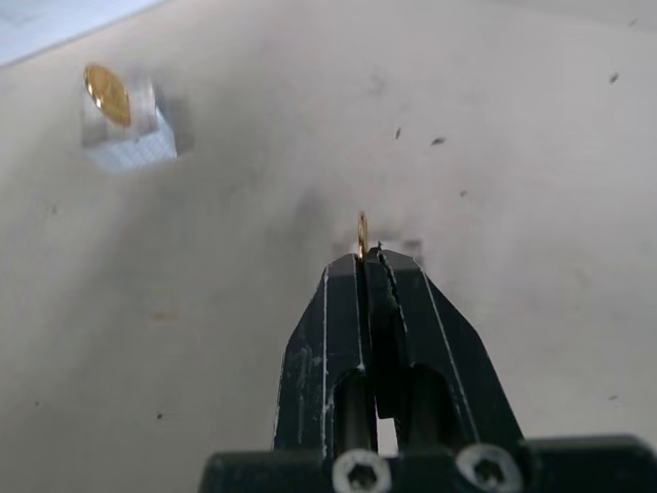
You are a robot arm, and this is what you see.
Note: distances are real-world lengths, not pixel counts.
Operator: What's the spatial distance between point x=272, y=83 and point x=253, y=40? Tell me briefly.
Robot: Just about 2.9 cm.
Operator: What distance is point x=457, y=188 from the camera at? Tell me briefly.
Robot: Estimated at 15.5 cm.
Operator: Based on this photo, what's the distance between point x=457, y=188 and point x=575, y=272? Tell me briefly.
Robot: Approximately 5.1 cm.
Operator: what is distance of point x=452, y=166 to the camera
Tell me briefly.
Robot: It's 15.9 cm away.
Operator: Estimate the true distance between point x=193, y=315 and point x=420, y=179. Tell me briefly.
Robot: Estimated: 9.8 cm.
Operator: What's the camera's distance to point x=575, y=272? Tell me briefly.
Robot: Roughly 13.9 cm.
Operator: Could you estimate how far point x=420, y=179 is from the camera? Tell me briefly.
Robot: Its depth is about 15.7 cm.
